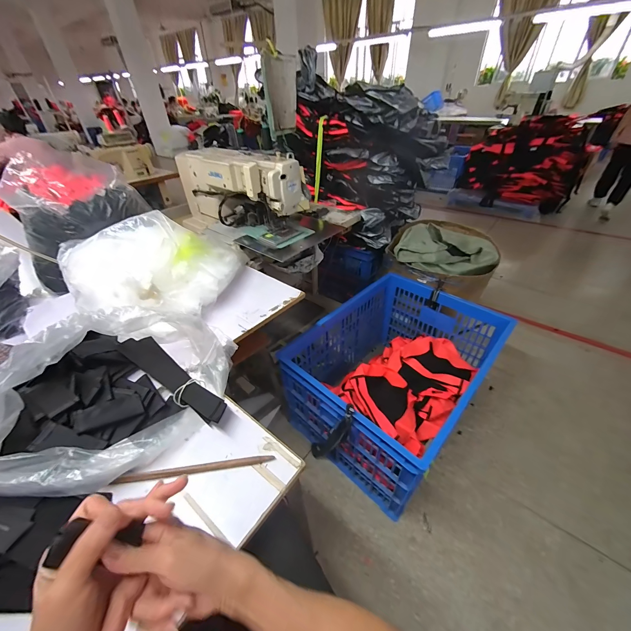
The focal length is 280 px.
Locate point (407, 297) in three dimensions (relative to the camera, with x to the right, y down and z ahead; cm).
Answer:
(48.6, -9.4, 147.0)

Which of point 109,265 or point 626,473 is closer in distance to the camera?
point 109,265

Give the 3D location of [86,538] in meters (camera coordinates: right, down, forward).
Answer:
(-0.188, 0.183, 0.228)

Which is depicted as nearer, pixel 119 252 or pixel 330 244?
pixel 119 252

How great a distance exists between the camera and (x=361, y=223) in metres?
1.506

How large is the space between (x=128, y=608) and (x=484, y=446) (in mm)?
1336

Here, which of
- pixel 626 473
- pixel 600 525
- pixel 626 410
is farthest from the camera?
pixel 626 410

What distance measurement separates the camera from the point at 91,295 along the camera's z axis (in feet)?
2.291

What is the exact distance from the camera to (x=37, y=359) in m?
0.506

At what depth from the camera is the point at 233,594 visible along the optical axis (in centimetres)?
26.0

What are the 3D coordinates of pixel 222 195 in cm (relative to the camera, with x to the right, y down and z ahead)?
(-36.3, -46.9, 108.6)

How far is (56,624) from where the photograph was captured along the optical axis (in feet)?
0.661

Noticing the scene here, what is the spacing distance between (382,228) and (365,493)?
1.307 metres

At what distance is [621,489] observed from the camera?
1.098 metres

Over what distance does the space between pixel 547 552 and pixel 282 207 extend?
144.8cm

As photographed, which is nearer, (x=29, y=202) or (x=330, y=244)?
(x=29, y=202)

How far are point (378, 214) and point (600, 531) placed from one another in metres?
1.548

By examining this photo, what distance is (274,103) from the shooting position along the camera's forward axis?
4.531ft

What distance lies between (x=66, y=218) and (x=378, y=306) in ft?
4.282

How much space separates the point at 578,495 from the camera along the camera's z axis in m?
1.093

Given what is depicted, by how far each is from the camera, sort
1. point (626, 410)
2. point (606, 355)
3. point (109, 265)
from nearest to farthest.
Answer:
point (109, 265) < point (626, 410) < point (606, 355)

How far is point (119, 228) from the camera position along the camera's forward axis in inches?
29.04

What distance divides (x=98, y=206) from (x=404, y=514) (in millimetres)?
1494
